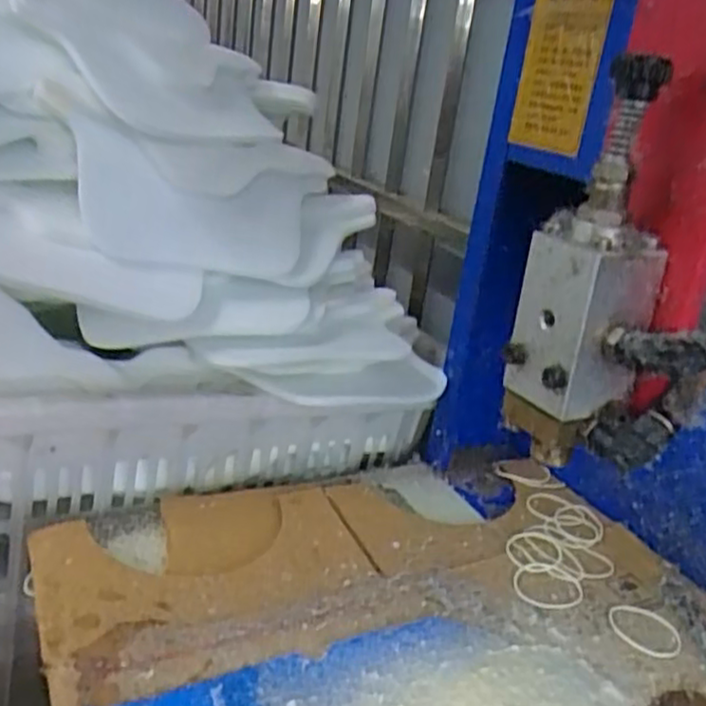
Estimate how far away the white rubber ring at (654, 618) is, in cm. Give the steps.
Endpoints: (609, 610), (680, 651)
Physical size ≈ 6.1 cm
Apparent size = √((680 − 609)² + (651 − 610)²) = 82 px
Focal length ≈ 730 px
Depth = focal length × physical size / apparent size = 730 × 6.1 / 82 = 54.3 cm
